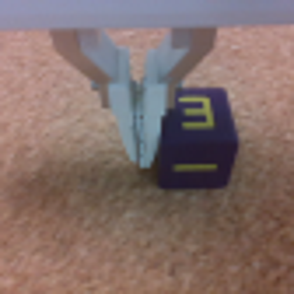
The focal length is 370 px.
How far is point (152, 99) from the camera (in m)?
0.153
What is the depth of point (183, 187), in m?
0.183
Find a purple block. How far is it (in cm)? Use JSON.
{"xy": [197, 148], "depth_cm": 17.3}
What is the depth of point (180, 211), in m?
0.176
